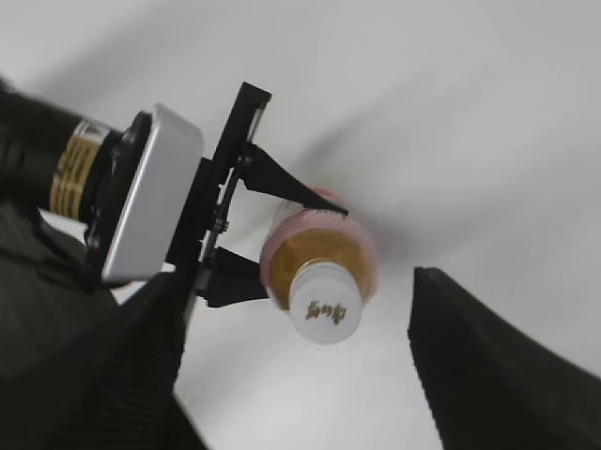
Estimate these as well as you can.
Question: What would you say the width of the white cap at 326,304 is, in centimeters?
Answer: ~3.0 cm

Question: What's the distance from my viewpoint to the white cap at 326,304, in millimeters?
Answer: ~194 mm

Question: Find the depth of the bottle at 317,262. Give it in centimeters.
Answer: ~21.8 cm

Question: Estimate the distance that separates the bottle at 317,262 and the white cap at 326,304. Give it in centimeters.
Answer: ~2.8 cm

